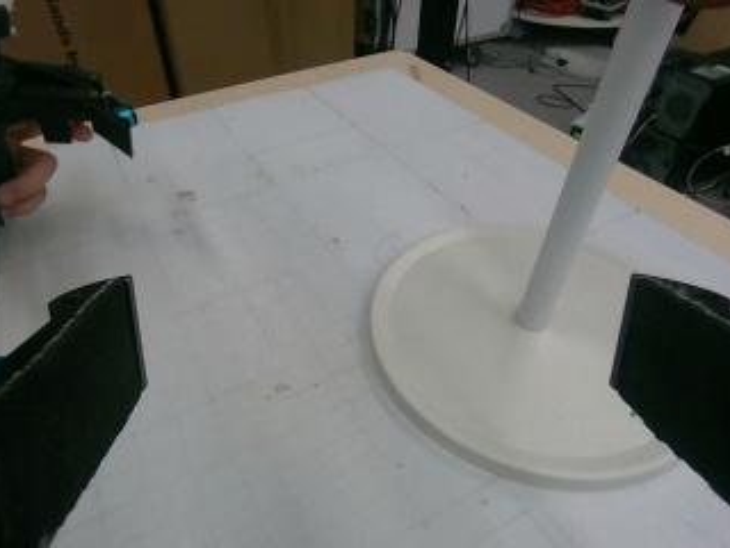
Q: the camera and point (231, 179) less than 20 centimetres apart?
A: no
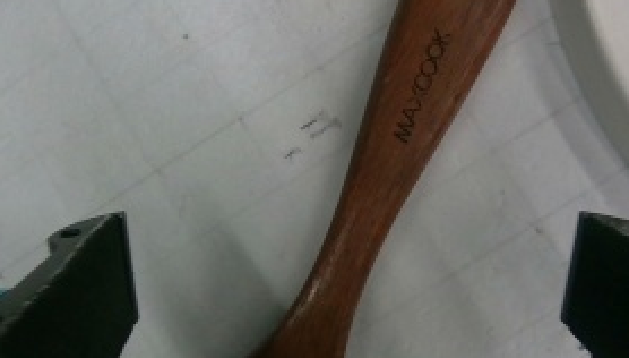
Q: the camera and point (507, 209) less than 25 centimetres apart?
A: yes
